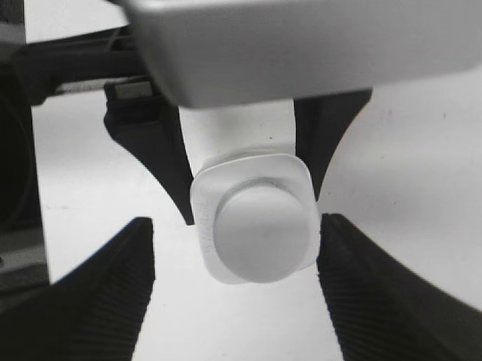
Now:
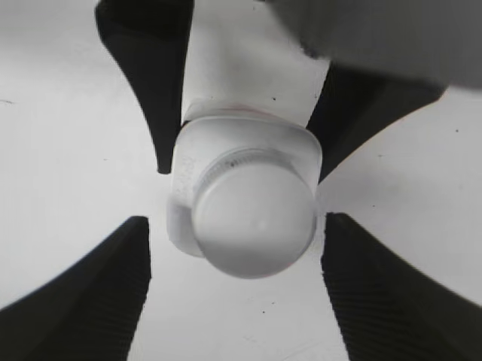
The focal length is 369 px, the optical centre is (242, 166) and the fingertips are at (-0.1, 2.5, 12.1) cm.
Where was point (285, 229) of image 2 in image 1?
[284, 233]
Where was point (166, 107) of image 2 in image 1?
[172, 171]
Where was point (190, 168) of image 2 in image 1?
[205, 212]
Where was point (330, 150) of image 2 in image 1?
[310, 163]
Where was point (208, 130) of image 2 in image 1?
[211, 178]
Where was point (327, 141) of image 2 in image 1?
[307, 157]
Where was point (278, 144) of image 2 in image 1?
[266, 172]
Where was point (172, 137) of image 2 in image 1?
[186, 193]
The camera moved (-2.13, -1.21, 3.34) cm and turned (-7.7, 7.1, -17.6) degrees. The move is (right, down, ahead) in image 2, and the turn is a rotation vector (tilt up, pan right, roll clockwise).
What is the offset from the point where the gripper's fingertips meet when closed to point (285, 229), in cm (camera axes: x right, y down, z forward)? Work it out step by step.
In image 1: (284, 233)
Lens distortion: small
Corrected for the turn = (284, 233) rotated by (7.7, -7.1, 17.6) degrees = (224, 186)
Shift in x = 224 - 285 = -61 px
Pixels from centre = 224 - 242 = -18 px
Depth = (focal length * move right - pixels from centre * move ahead) / shift = (369 * (-2.13) - (-18) * 3.34) / (-61) = (-785.97 - (-60.12)) / (-61) = -725.85 / (-61) = 11.9 cm
Right of the camera = (x - centre x) * depth / focal length = (285 - 242) * 11.9 / 369 = 1.4 cm
Down from the camera = (y - centre y) * depth / focal length = (229 - 166) * 11.9 / 369 = 2.0 cm
From the fingertips = (right, down, depth) - fingertips = (1.4, 2.0, 11.9) - (-0.1, 2.5, 12.1) = (1.5, -0.5, -0.2) cm
Would closing now pinch that exact spot? yes
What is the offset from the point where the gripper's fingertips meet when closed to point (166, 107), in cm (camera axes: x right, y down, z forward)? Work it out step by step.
In image 1: (172, 171)
Lens distortion: small
Corrected for the turn = (172, 171) rotated by (7.7, -7.1, 17.6) degrees = (132, 92)
Shift in x = 132 - 166 = -34 px
Pixels from centre = 132 - 242 = -110 px
Depth = (focal length * move right - pixels from centre * move ahead) / shift = (369 * (-2.13) - (-110) * 3.34) / (-34) = (-785.97 - (-367.4)) / (-34) = -418.57 / (-34) = 12.3 cm
Right of the camera = (x - centre x) * depth / focal length = (166 - 242) * 12.3 / 369 = -2.5 cm
Down from the camera = (y - centre y) * depth / focal length = (107 - 166) * 12.3 / 369 = -2.0 cm
From the fingertips = (right, down, depth) - fingertips = (-2.5, -2.0, 12.3) - (-0.1, 2.5, 12.1) = (-2.4, -4.5, 0.2) cm
Would closing now pinch that exact spot? no
